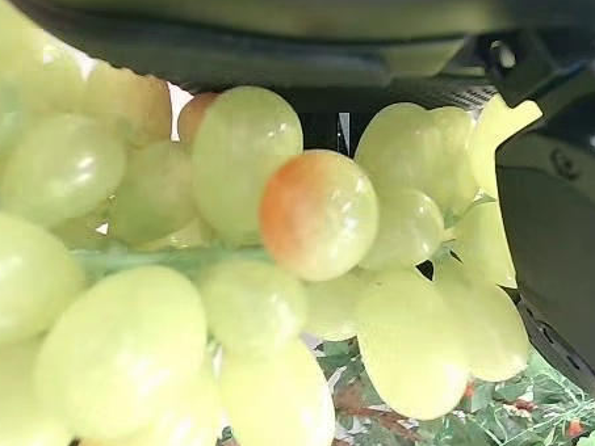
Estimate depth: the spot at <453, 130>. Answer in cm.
Seen from the camera, the spot at <453, 130> lies at a depth of 9.3 centimeters.
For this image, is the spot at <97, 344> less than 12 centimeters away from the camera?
Yes.
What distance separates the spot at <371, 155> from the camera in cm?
The image puts the spot at <371, 155> at a depth of 9.6 centimeters.
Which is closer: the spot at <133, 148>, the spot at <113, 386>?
Looking at the spot at <133, 148> and the spot at <113, 386>, the camera sits closer to the spot at <113, 386>.
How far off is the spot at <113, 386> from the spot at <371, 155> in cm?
A straight line from the spot at <371, 155> to the spot at <113, 386> would be 7.0 centimeters long.
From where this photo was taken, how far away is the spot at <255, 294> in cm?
Along the camera's viewing axis, the spot at <255, 294> is 7.8 centimeters out.
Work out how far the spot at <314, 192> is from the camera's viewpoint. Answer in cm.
The spot at <314, 192> lies at roughly 7.0 centimeters from the camera.
